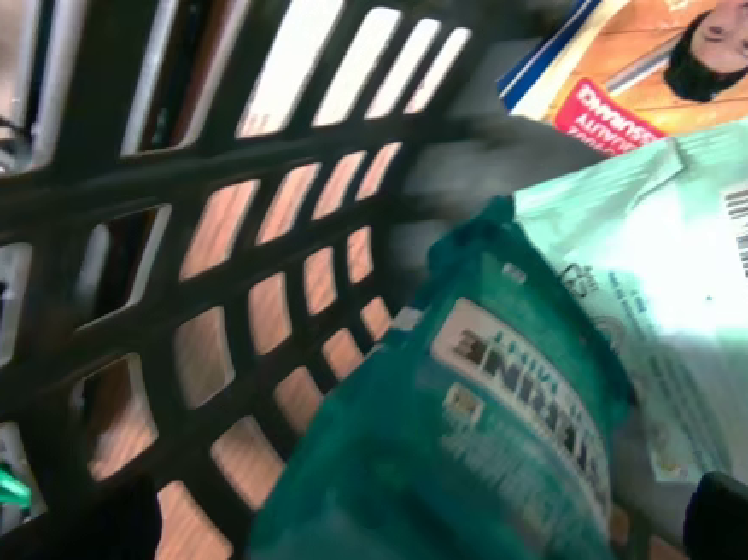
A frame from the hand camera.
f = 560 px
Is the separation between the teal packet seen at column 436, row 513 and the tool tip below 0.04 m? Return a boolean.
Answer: true
